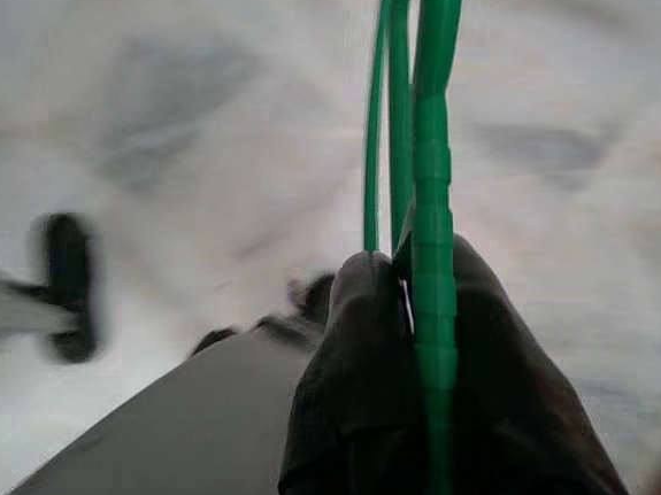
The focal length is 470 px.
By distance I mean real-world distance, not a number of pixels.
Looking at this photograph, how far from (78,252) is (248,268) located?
0.214 metres

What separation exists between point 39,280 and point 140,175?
0.626ft

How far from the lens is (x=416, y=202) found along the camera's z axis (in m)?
0.068

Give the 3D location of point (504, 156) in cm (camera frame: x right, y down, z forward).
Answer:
(23.2, -12.2, 61.9)

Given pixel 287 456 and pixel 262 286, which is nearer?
pixel 287 456

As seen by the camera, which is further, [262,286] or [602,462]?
[262,286]

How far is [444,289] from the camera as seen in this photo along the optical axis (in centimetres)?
6.4

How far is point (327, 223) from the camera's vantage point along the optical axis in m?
0.610

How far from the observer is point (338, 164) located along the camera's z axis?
1.978 ft

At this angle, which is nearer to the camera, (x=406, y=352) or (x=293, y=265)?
(x=406, y=352)

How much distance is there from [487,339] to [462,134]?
1.938ft

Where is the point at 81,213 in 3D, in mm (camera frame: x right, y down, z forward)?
(-324, -45, 611)

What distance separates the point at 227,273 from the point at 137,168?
0.179m

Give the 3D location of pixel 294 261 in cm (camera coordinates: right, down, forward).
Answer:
(-4.7, 1.8, 61.7)

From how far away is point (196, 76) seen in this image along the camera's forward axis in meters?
0.595

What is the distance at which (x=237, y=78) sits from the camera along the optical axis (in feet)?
1.950

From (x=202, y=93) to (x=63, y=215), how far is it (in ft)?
0.785

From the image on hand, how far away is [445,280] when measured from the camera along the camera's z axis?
65 mm

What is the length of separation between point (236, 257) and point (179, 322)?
0.115 metres

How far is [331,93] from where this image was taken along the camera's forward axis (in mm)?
594

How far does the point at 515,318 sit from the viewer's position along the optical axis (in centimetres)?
6.3
